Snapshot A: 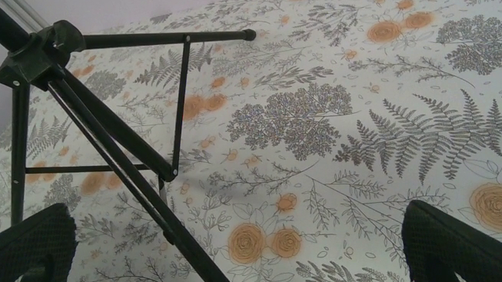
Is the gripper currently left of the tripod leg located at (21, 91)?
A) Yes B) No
B) No
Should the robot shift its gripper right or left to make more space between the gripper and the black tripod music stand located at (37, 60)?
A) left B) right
B) right
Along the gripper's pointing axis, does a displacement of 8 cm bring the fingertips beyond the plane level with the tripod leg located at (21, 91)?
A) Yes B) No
B) No
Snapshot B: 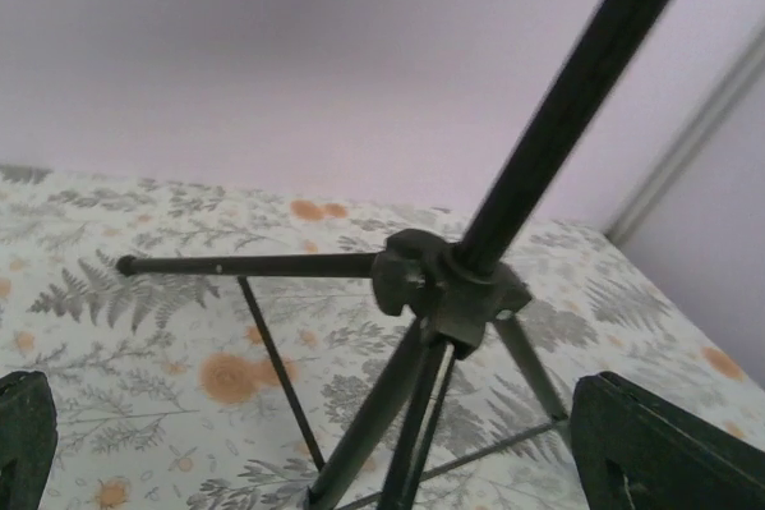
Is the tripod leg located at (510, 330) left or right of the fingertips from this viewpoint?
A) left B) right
B) right
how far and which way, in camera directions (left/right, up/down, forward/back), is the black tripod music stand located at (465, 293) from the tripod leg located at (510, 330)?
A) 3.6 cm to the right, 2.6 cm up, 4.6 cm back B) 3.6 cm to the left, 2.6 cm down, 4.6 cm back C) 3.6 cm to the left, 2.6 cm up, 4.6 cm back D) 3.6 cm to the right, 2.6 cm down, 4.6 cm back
C) 3.6 cm to the left, 2.6 cm up, 4.6 cm back
